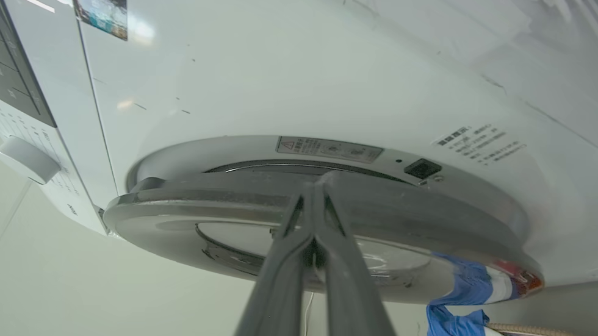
Q: Camera-wise, the spot at pixel column 279, row 142 or the spot at pixel column 296, row 85, which is closer?
A) the spot at pixel column 296, row 85
B) the spot at pixel column 279, row 142
A: A) the spot at pixel column 296, row 85
Q: Going by depth from the camera, is the spot at pixel column 425, row 158 the nearer one relative to the spot at pixel column 210, row 2?
A) Yes
B) No
A: B) No
Q: What's the distance to the spot at pixel column 495, row 117 from the camera position?
A) 174 mm
B) 309 mm
A: A) 174 mm
Q: What's the depth of the spot at pixel column 257, row 7 in this frame?
A) 135 mm
B) 250 mm
C) 73 mm
A: A) 135 mm
Q: How far does the camera sit from the spot at pixel column 125, row 12?
A) 95 mm
B) 148 mm
A: B) 148 mm
